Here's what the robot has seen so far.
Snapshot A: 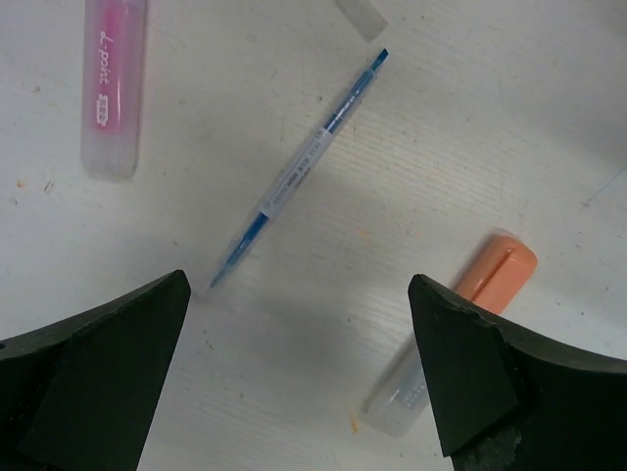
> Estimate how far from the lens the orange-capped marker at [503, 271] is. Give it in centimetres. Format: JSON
{"value_cm": 17.9}
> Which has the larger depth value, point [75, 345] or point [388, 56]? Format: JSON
{"value": "point [388, 56]"}
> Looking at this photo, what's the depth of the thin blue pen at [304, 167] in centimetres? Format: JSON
{"value_cm": 18.3}
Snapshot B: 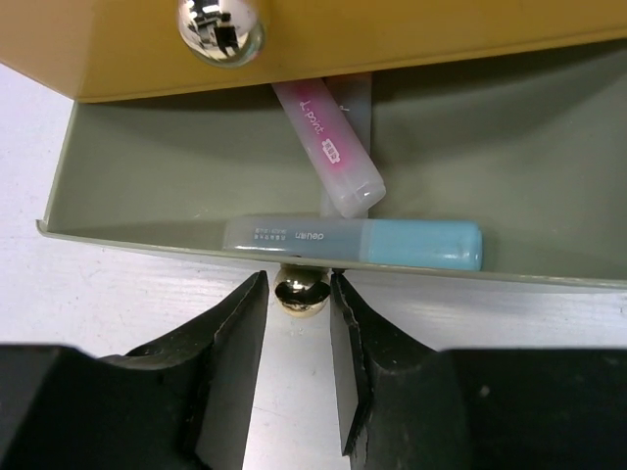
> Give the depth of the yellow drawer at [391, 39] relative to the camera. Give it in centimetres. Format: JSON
{"value_cm": 10.0}
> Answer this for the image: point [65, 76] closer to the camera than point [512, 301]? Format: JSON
{"value": true}
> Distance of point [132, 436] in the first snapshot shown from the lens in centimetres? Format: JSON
{"value_cm": 10.7}
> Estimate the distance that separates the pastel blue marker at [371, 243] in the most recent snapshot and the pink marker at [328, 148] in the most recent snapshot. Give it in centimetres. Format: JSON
{"value_cm": 4.6}
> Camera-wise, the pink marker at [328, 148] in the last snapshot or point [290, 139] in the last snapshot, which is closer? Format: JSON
{"value": "pink marker at [328, 148] in the last snapshot"}
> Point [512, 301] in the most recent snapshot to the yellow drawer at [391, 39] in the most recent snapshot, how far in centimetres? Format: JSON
{"value_cm": 13.4}
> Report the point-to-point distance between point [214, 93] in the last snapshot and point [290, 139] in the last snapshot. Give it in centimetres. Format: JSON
{"value_cm": 4.6}
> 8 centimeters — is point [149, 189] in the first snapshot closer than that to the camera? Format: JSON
{"value": false}
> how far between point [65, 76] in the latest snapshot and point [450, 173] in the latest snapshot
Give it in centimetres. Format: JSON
{"value_cm": 15.8}
